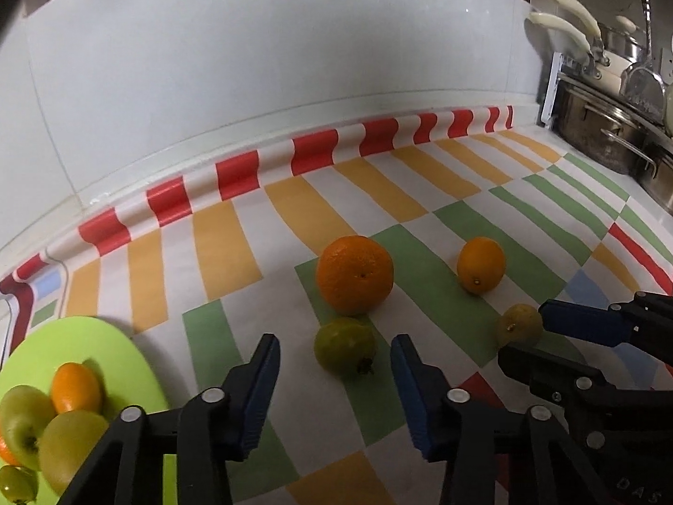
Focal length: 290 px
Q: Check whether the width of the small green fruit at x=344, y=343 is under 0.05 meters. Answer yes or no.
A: yes
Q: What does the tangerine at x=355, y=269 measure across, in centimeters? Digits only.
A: 4.0
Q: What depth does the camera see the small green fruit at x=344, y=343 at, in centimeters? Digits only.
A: 12.4
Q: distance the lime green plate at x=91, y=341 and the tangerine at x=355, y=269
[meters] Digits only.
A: 0.168
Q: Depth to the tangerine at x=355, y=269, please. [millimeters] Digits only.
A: 139
